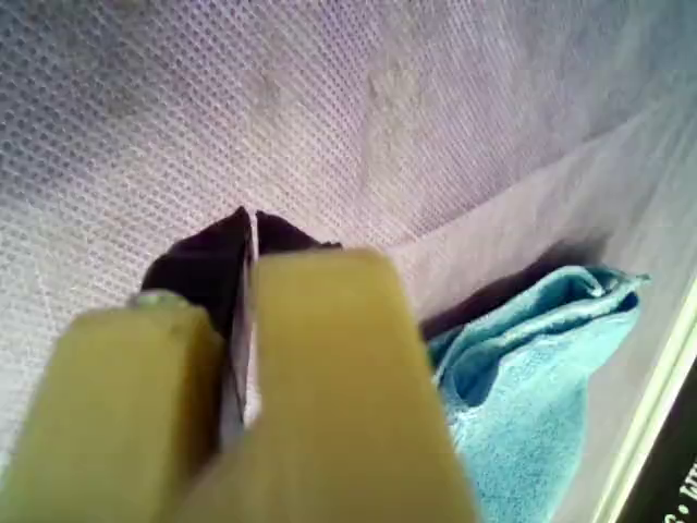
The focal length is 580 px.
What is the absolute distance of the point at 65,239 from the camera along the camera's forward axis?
93mm

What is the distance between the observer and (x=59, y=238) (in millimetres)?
92

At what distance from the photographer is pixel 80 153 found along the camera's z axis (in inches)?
3.47
